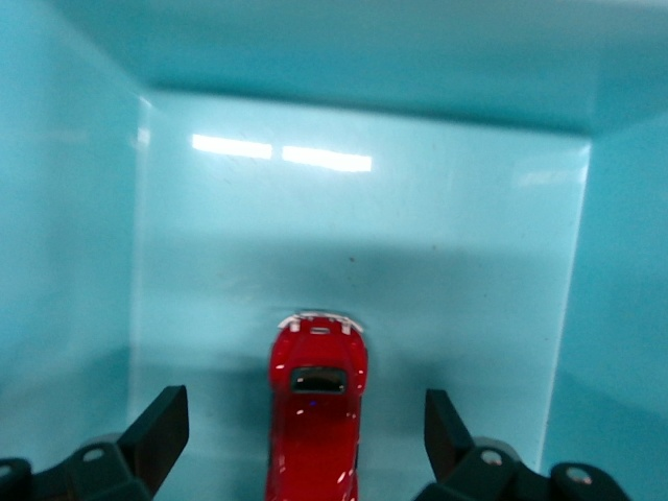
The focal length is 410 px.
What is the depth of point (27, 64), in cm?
12.3
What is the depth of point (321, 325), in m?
0.191
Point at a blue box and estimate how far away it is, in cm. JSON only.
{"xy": [63, 209], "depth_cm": 14.6}
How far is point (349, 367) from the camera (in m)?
0.177
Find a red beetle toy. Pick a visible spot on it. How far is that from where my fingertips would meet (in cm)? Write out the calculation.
Where the fingertips would meet: at (310, 399), depth ≈ 16.4 cm
Red beetle toy: at (315, 419), depth ≈ 17.4 cm
Forward = object depth - fingertip depth = 17.4 - 16.4 = 1.0 cm
Right of the fingertips ≈ 0.2 cm
Down from the fingertips ≈ 1.2 cm
Straight-line distance = √(forward² + right² + down²) = √(1.0² + 0.2² + 1.2²) = 1.6 cm
